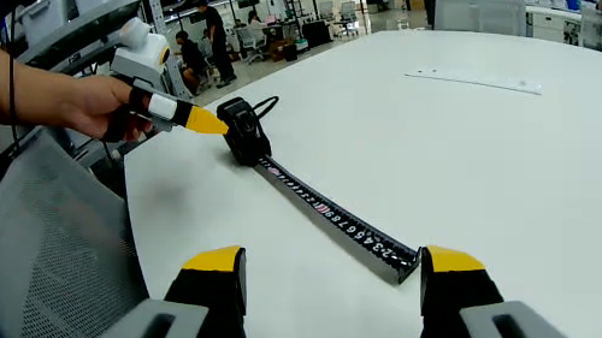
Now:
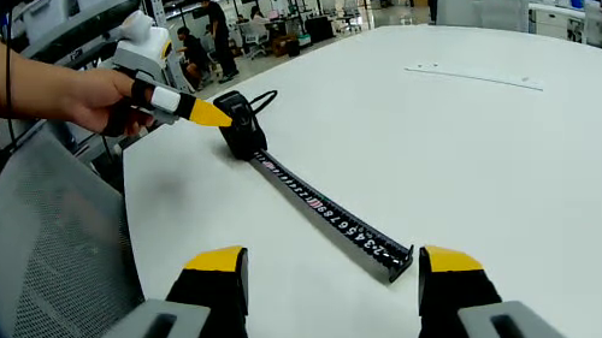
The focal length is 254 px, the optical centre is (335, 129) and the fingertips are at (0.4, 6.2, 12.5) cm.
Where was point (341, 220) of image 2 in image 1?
[349, 225]
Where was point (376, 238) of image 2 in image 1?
[384, 241]
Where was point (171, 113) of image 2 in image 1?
[168, 121]
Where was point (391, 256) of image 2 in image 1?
[399, 258]
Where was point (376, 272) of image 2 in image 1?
[384, 273]
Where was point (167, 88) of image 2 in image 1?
[164, 95]
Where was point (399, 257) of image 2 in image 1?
[406, 258]
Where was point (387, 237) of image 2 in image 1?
[394, 240]
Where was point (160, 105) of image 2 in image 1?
[157, 112]
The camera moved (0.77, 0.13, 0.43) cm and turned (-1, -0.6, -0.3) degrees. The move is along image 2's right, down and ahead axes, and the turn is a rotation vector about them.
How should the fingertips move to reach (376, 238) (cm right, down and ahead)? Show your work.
Match in image 1: (384, 241)
Lens distortion: small
Without the rotation = (384, 241) rotated by (1, 0.6, 0.3) degrees = (386, 236)
Parallax in x = 386 - 376 = 10 px
Pixels from centre = 386 - 335 = 51 px
Depth = (focal length * move right - pixels from centre * move ahead) / parallax = (254 * 0.77 - 51 * 0.43) / 10 = (195.58 - 21.93) / 10 = 173.65 / 10 = 17.4 cm
Right of the camera: about 3.0 cm
Down from the camera: about 8.1 cm
Offset = (right, down, depth) - fingertips = (3.0, 8.1, 17.4) - (0.4, 6.2, 12.5) = (2.6, 1.9, 4.9) cm
Would closing now pinch that exact spot? no
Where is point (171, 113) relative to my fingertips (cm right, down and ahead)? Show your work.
Match in image 1: (168, 121)
Lens distortion: too large to triangulate
Depth: about 25.0 cm
Right of the camera: about -19.0 cm
Down from the camera: about -1.8 cm
Offset = (right, down, depth) - fingertips = (-19.0, -1.8, 25.0) - (0.4, 6.2, 12.5) = (-19.4, -8.0, 12.5) cm
Would closing now pinch that exact spot? no
